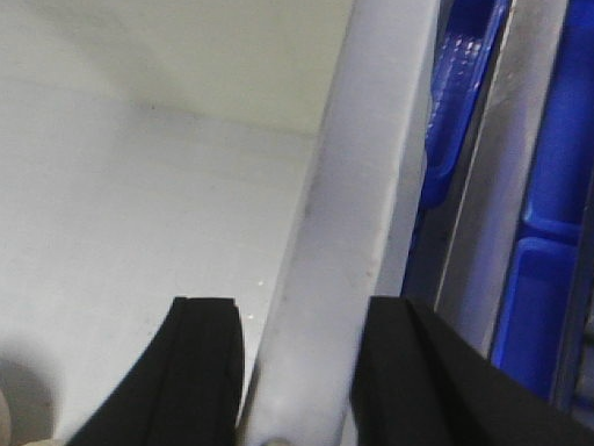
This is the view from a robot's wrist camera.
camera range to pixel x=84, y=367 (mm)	320
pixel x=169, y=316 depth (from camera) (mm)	107
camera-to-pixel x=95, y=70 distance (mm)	327
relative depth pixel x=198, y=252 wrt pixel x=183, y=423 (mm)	248
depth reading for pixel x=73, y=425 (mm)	310
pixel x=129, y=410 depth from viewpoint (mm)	81
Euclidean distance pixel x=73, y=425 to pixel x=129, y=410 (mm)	260
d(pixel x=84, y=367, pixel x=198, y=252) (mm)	86
